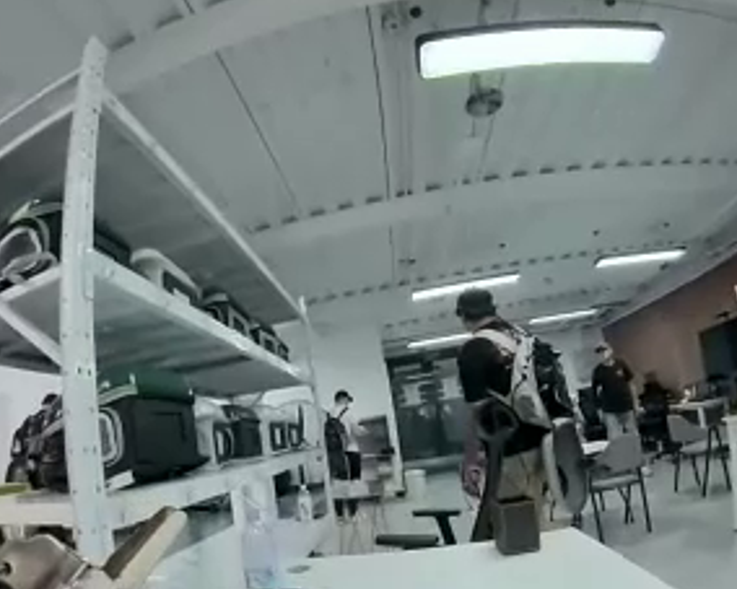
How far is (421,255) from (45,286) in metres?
3.944

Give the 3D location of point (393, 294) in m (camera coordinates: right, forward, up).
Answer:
(0.315, 5.104, 0.005)

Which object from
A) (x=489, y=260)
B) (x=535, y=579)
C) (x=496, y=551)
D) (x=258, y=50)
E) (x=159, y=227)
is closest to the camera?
(x=535, y=579)

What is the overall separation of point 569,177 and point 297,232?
7.494 feet

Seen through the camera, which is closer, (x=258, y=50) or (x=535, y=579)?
(x=535, y=579)

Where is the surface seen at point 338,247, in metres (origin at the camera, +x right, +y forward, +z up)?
(-0.275, 3.807, 0.448)

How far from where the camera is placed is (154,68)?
148.9cm

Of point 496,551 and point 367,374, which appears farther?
point 367,374

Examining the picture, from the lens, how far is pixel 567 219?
4.026 metres

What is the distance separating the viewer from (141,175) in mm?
936

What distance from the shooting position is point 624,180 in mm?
3281

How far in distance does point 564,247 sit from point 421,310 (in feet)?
6.227

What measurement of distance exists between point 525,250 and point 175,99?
3.897 meters

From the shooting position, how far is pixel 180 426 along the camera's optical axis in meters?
0.802

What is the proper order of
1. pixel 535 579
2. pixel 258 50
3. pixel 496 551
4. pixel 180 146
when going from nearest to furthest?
pixel 535 579 → pixel 496 551 → pixel 258 50 → pixel 180 146

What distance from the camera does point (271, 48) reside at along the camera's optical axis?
175.7 cm

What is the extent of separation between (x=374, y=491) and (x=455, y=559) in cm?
180.8

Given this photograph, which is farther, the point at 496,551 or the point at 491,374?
the point at 491,374

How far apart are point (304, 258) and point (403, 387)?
2594 millimetres

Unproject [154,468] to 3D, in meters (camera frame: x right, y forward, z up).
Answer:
(-0.430, 0.659, -0.342)

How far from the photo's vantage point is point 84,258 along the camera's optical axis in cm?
53.3

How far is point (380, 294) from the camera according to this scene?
5.100m

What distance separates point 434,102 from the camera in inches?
92.38
